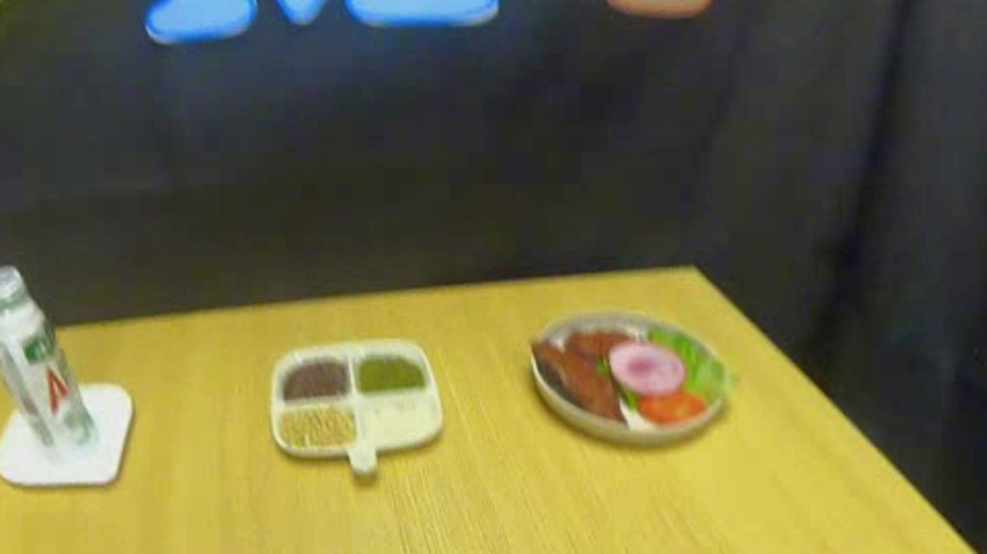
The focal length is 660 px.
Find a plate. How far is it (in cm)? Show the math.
Position in the image: (706, 376)
Endpoints: (529, 361), (730, 395)
Apparent span = √((730 − 529)² + (395 − 361)²) = 204 px
Physical span ≈ 20.7 cm
Distance from the camera = focal length × physical span / apparent span = 660 × 20.7 / 204 = 67.0 cm
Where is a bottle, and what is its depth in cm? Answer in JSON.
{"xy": [23, 335], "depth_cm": 38.6}
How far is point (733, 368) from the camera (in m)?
0.756
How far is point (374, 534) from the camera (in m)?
0.477
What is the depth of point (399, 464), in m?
0.549
